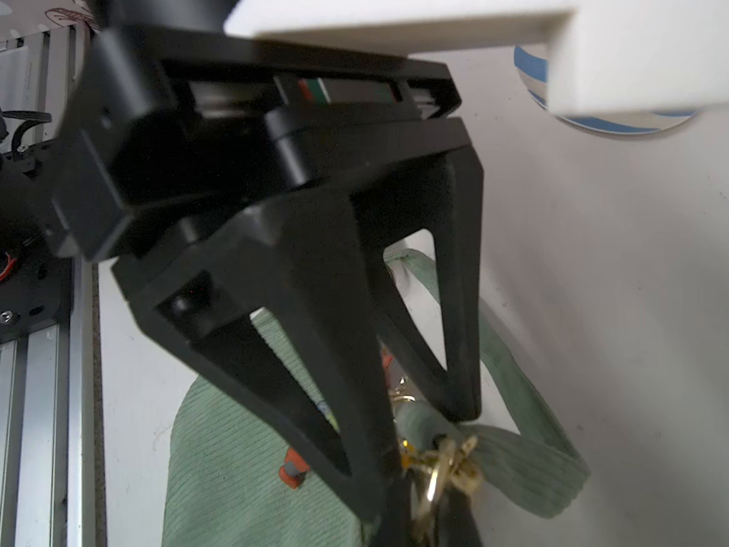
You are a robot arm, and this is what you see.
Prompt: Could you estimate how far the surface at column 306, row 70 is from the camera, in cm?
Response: 8.9 cm

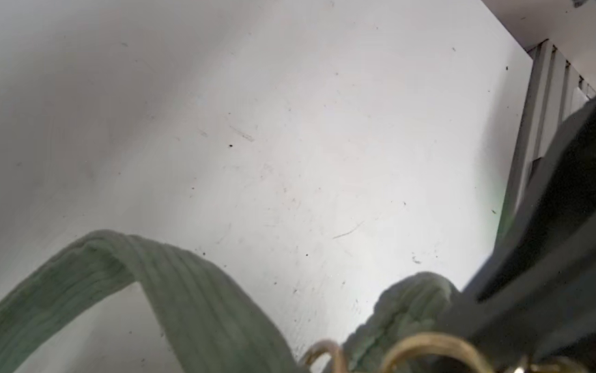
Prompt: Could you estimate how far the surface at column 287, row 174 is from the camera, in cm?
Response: 31.8 cm

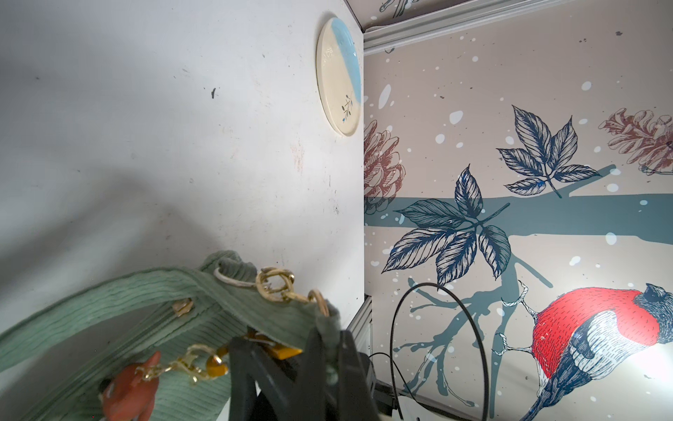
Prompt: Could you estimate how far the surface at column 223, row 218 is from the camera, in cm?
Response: 24.9 cm

